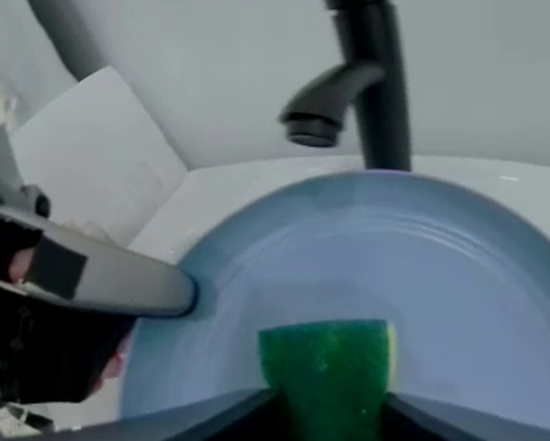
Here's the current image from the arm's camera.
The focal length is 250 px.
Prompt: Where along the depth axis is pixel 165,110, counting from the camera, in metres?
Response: Pixel 165,110 appears at a camera distance of 0.413 m.

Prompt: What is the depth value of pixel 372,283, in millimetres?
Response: Looking through the camera, pixel 372,283 is about 121 mm away.

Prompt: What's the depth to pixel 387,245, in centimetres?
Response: The distance from the camera to pixel 387,245 is 12.8 cm.

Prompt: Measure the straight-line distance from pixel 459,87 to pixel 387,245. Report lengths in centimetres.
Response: Between pixel 459,87 and pixel 387,245, the distance is 18.8 cm.

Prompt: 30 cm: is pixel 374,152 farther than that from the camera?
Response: no

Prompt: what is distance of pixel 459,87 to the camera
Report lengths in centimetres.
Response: In camera coordinates, pixel 459,87 has a depth of 18.6 cm.

